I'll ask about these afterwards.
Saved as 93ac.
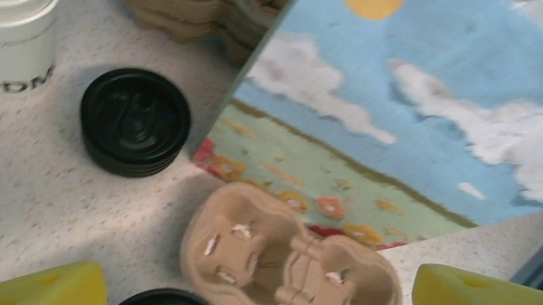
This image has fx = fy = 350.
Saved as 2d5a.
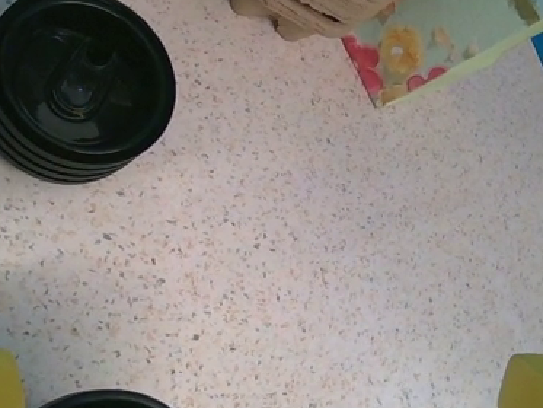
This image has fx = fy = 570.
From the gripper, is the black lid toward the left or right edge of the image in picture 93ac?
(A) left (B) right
(A) left

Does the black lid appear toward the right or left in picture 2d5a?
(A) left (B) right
(A) left

